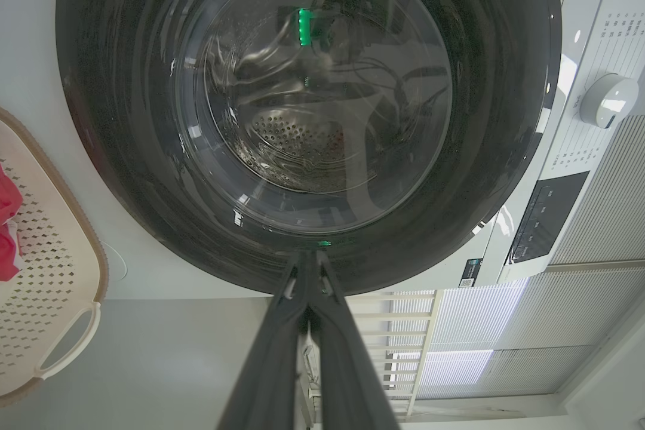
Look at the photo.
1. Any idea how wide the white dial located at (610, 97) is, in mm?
Close to 52mm.
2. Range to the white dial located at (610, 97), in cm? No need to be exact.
Approximately 32cm.
